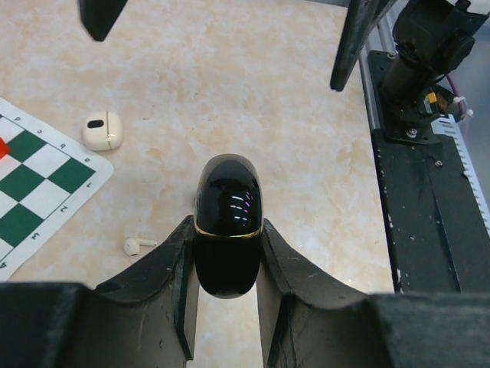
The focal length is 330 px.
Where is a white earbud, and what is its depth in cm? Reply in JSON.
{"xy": [135, 246], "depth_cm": 32.1}
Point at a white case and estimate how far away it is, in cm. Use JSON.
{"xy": [103, 131], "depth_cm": 38.1}
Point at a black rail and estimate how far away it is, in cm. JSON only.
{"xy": [432, 215], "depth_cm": 38.7}
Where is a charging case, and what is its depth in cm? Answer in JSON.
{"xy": [227, 218], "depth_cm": 10.1}
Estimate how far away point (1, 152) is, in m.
0.368
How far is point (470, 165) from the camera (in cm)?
43.7
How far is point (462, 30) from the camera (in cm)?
37.3
